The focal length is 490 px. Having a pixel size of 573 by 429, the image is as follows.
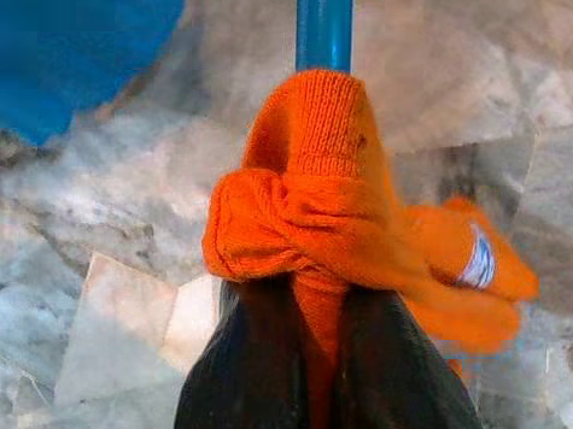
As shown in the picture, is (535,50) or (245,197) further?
(535,50)

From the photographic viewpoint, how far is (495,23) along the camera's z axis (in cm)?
71.4

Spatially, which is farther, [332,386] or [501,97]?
[501,97]

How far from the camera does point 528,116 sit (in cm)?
68.9

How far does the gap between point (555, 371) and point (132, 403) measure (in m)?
0.68

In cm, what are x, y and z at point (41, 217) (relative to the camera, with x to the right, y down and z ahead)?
(-47.5, 0.6, 92.1)

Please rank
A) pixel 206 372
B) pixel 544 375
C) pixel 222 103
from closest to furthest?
pixel 206 372
pixel 544 375
pixel 222 103

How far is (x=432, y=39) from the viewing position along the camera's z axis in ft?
2.41

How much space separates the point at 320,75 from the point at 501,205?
67.4 centimetres

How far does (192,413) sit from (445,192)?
2.279ft

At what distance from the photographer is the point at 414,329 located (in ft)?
0.22

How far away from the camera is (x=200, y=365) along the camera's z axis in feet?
0.22

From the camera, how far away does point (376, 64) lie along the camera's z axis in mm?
753

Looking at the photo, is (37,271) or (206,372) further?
(37,271)

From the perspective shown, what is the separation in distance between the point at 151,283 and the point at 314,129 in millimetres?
813

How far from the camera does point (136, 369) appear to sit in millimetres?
841

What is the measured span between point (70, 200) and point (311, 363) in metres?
0.93

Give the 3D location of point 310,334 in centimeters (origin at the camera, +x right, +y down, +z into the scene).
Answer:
(0.4, 1.9, 7.5)

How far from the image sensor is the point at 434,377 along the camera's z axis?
0.06 meters

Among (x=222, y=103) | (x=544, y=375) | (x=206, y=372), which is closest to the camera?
(x=206, y=372)

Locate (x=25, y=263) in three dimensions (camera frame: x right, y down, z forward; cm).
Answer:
(-51.3, 9.6, 92.7)

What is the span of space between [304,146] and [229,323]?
0.03 meters

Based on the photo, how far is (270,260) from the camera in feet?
0.26
